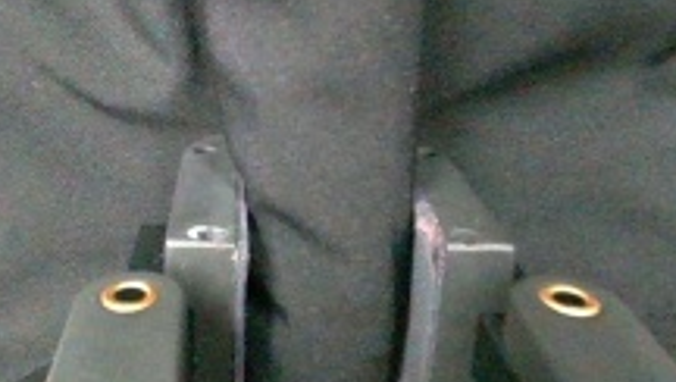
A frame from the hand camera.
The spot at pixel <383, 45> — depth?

It's about 8.0 cm away.

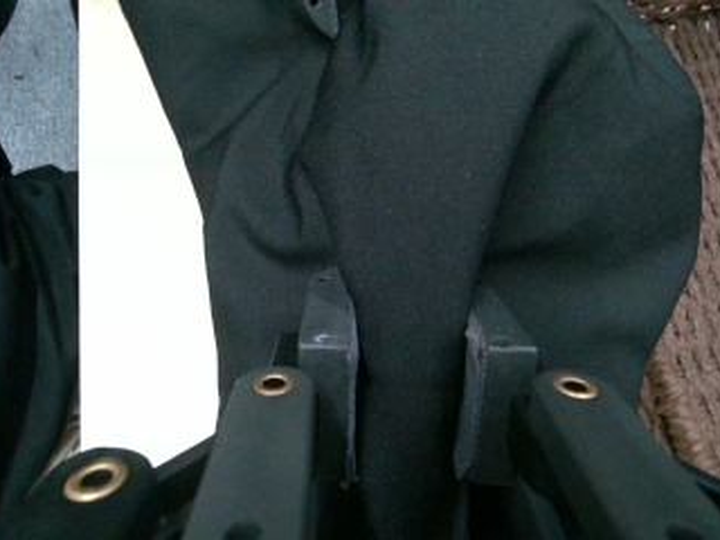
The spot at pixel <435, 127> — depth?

It's about 8.1 cm away.

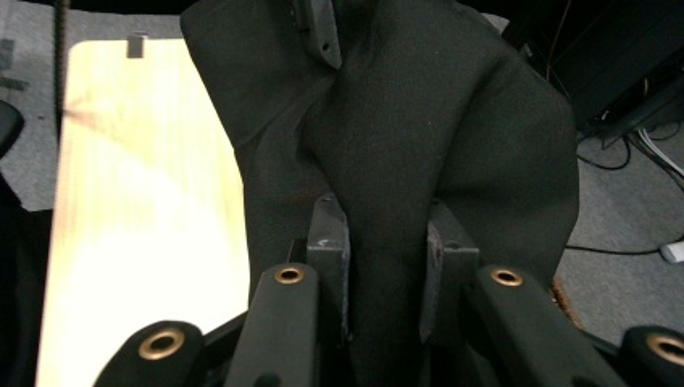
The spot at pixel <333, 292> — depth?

It's about 7.5 cm away.

